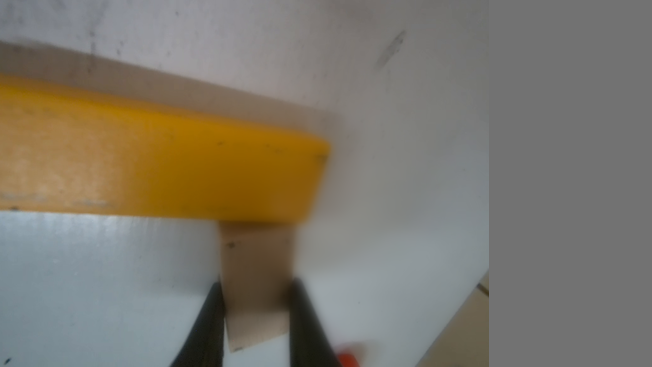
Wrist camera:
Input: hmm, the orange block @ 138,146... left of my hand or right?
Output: left
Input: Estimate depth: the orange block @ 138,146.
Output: ~5.4 centimeters
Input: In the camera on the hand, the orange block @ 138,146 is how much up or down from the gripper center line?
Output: 7.0 centimeters up
